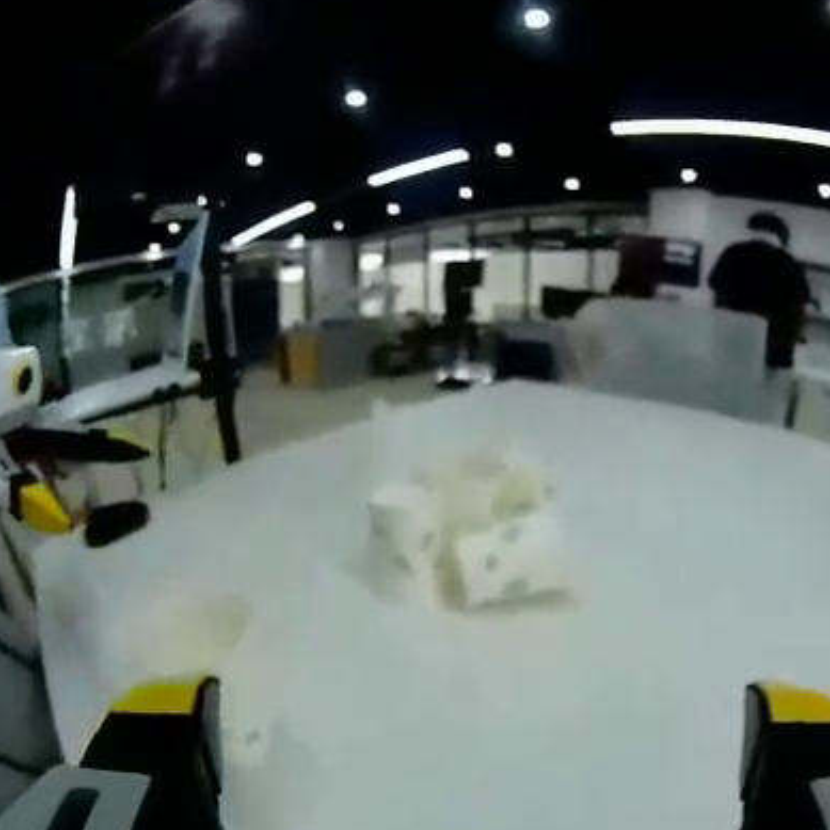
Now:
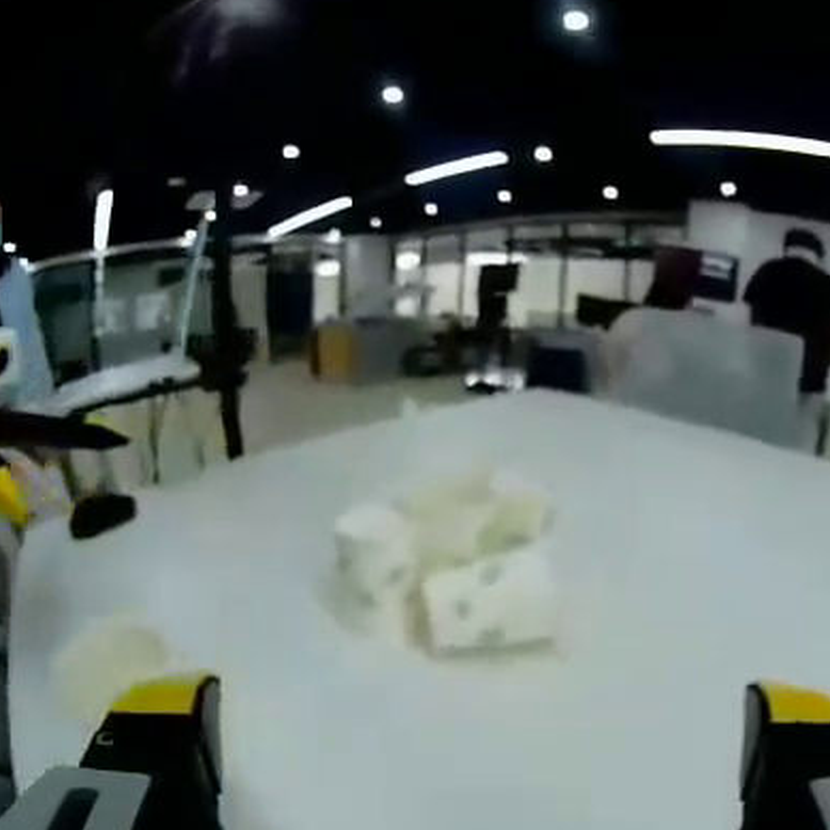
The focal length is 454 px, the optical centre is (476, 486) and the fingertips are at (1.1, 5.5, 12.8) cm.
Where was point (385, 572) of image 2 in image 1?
[418, 537]
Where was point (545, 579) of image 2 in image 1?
[557, 538]
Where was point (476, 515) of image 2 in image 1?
[487, 487]
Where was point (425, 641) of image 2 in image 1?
[457, 597]
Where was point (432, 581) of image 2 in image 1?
[460, 542]
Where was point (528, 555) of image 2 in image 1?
[540, 518]
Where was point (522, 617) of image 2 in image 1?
[541, 571]
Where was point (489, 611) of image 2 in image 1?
[513, 566]
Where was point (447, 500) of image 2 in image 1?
[458, 475]
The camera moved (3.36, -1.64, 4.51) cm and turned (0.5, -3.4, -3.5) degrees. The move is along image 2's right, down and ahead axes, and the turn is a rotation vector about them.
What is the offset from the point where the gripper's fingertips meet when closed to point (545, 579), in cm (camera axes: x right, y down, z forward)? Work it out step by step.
Match in image 1: (557, 538)
Lens distortion: small
Without the rotation = (557, 538) rotated by (-0.5, 3.4, 3.5) degrees = (582, 548)
Parallax in x = 582 − 545 = 37 px
Pixels from centre = 582 − 476 = 106 px
Depth = (focal length × move right − pixels from centre × move ahead) / parallax = (454 × 3.36 − 106 × 4.51) / 37 = (1525.44 − 478.06) / 37 = 1047.38 / 37 = 28.3 cm
Right of the camera = (x − centre x) × depth / focal length = (545 − 476) × 28.3 / 454 = 4.3 cm
Down from the camera = (y − centre y) × depth / focal length = (579 − 486) × 28.3 / 454 = 5.8 cm
From the fingertips = (right, down, depth) − fingertips = (4.3, 5.8, 28.3) − (1.1, 5.5, 12.8) = (3.2, 0.3, 15.5) cm
Would closing now pinch that exact spot? no
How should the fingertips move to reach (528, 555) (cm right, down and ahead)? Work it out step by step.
Match in image 1: (540, 518)
Lens distortion: small
Without the rotation = (540, 518) rotated by (-0.5, 3.4, 3.5) degrees = (566, 527)
Parallax in x = 566 − 528 = 38 px
Pixels from centre = 566 − 476 = 90 px
Depth = (focal length × move right − pixels from centre × move ahead) / parallax = (454 × 3.36 − 90 × 4.51) / 38 = (1525.44 − 405.9) / 38 = 1119.54 / 38 = 29.5 cm
Right of the camera = (x − centre x) × depth / focal length = (528 − 476) × 29.5 / 454 = 3.4 cm
Down from the camera = (y − centre y) × depth / focal length = (555 − 486) × 29.5 / 454 = 4.5 cm
From the fingertips = (right, down, depth) − fingertips = (3.4, 4.5, 29.5) − (1.1, 5.5, 12.8) = (2.3, -1.0, 16.7) cm
Would closing now pinch that exact spot? no
